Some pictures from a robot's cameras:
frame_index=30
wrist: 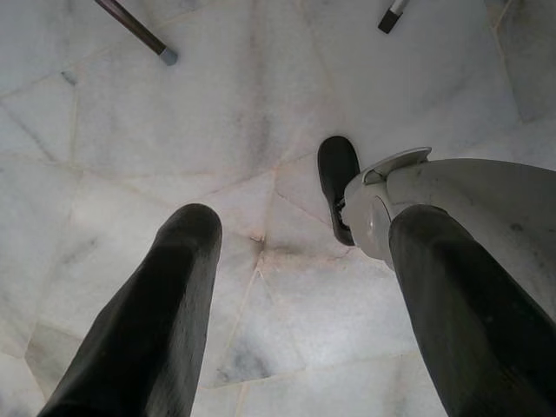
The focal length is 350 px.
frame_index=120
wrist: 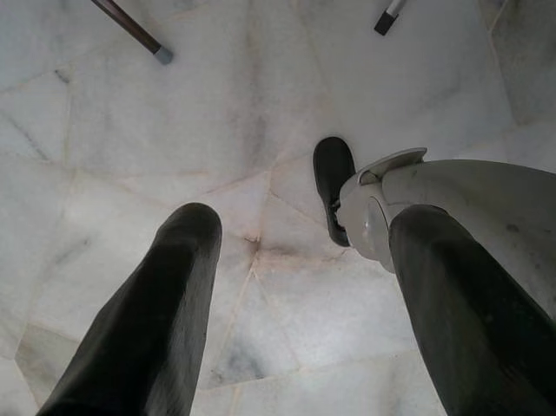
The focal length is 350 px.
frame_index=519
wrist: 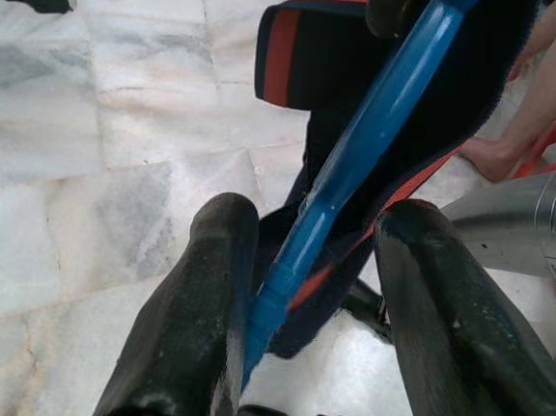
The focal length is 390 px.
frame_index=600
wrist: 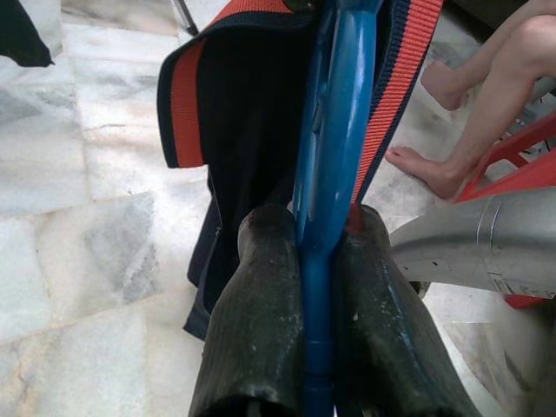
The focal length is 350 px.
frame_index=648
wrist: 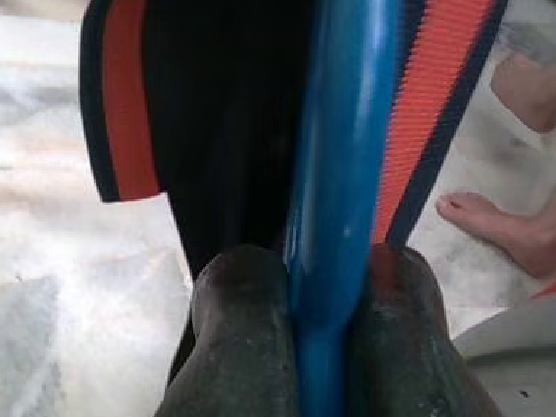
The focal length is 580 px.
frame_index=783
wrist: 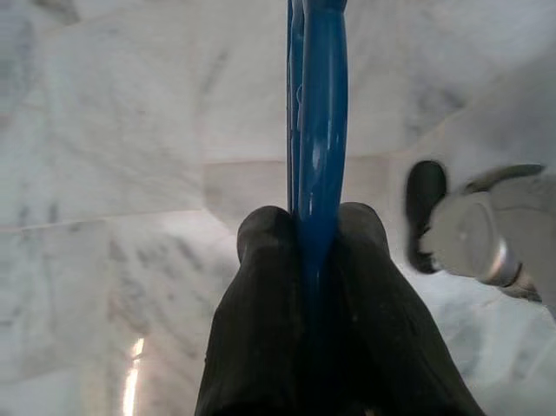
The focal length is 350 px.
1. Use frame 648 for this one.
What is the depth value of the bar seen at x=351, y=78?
3 inches
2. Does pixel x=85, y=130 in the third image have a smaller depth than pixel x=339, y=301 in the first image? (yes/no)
No
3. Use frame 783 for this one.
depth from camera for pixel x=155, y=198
26 inches
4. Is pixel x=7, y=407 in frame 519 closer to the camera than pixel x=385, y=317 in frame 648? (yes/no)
No
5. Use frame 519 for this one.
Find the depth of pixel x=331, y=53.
6 inches
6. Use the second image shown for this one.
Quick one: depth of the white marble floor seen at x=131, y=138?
24 inches
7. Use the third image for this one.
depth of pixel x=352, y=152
4 inches
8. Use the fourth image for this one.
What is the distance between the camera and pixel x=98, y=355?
26 inches
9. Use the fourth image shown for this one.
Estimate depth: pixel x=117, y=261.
29 inches
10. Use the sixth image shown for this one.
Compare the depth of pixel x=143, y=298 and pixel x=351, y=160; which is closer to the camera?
Pixel x=351, y=160
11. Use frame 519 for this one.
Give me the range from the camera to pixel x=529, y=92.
35 inches
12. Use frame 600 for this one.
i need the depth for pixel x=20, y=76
34 inches
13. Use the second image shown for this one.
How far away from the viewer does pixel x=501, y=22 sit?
22 inches
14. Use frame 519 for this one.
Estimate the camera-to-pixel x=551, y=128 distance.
38 inches
